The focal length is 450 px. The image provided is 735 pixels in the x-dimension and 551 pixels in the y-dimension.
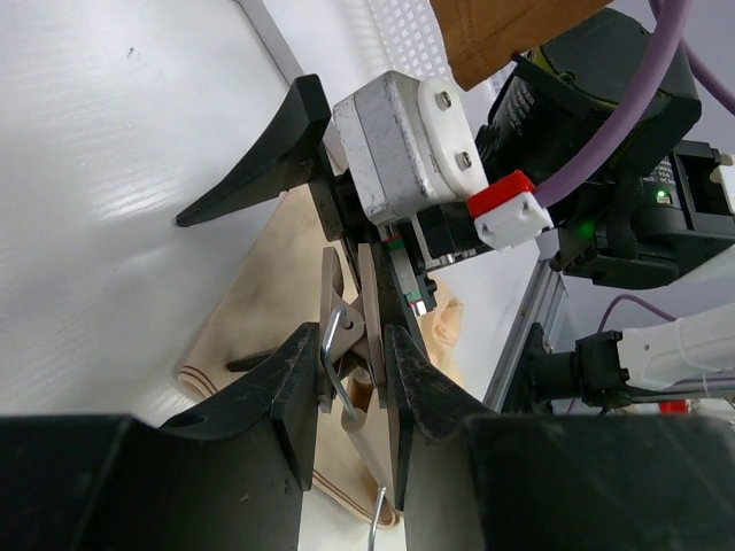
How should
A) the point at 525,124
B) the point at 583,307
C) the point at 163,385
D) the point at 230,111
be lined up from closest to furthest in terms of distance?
the point at 525,124, the point at 163,385, the point at 230,111, the point at 583,307

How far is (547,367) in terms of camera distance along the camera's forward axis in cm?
59.1

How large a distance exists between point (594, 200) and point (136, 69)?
0.858 feet

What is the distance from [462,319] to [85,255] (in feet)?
1.257

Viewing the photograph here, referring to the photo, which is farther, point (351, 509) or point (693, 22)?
point (693, 22)

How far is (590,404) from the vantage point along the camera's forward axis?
554mm

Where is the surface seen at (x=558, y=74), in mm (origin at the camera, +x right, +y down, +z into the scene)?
(69, -77, 164)

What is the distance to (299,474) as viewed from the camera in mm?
98

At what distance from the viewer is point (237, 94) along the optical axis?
0.310 meters

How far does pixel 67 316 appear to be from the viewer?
20.1 cm

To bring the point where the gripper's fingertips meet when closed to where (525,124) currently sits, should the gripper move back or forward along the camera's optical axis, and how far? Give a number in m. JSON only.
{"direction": "forward", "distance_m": 0.038}

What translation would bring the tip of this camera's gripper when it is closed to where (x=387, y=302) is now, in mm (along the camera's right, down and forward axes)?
(13, -7, 48)

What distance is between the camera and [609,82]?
0.166 metres

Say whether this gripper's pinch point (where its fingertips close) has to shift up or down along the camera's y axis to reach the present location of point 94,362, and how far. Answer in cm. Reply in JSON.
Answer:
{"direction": "down", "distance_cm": 2.1}

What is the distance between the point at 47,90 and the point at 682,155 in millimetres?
328

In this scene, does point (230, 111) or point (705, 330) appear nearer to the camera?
point (230, 111)

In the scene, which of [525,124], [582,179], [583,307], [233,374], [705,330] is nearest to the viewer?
[582,179]

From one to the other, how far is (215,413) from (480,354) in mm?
481

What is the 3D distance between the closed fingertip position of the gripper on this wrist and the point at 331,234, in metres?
0.111

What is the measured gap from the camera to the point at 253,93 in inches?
12.68

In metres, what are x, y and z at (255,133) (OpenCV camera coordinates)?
(-0.081, -0.105, 0.316)

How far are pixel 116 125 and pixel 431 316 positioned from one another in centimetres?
30.0

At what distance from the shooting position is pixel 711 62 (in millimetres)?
604

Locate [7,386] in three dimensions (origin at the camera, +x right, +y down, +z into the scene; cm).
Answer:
(-14.7, 4.2, 18.0)

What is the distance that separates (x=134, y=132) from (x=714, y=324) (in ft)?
1.716

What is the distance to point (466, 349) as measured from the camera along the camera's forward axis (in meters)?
0.500
